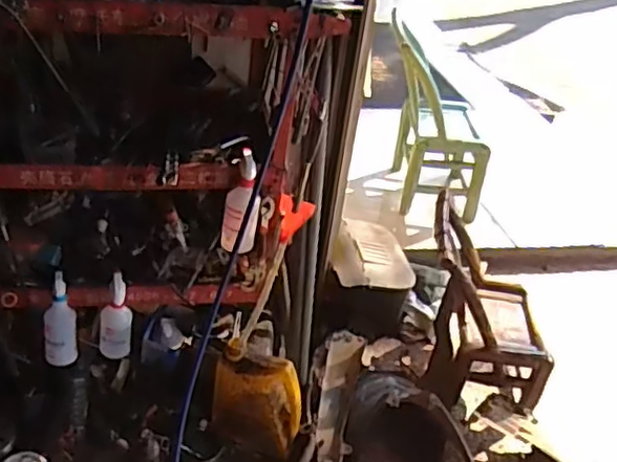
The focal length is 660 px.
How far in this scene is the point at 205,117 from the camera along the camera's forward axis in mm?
1521

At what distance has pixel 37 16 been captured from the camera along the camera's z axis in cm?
111.6

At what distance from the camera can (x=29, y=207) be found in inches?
56.91

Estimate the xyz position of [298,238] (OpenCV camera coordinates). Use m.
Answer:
(-0.027, 0.018, 1.620)

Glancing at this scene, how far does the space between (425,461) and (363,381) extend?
0.819ft

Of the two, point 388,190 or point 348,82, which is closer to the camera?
point 348,82

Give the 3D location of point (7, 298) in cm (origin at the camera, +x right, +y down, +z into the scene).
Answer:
(-64.3, 14.4, 135.2)

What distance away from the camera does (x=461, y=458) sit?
164.4cm

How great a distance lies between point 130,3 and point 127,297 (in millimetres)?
649

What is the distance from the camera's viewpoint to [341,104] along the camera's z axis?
1574 mm

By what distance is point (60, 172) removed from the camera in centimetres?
129.4

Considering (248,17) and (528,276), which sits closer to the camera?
(248,17)

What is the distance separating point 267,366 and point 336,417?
0.27 metres

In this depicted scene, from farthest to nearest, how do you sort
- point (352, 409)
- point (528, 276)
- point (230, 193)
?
1. point (528, 276)
2. point (352, 409)
3. point (230, 193)

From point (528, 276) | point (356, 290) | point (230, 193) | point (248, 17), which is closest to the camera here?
point (248, 17)

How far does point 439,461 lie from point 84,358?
0.89 m

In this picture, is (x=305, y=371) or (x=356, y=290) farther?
(x=356, y=290)

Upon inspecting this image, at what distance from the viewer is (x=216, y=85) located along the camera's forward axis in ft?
5.00

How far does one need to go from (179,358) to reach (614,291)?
59.51 inches

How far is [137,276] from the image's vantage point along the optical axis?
4.797 ft

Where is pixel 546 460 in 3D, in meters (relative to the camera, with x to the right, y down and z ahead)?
(0.563, 0.551, 1.666)

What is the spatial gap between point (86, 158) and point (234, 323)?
1.906ft

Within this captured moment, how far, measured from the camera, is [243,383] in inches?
60.24
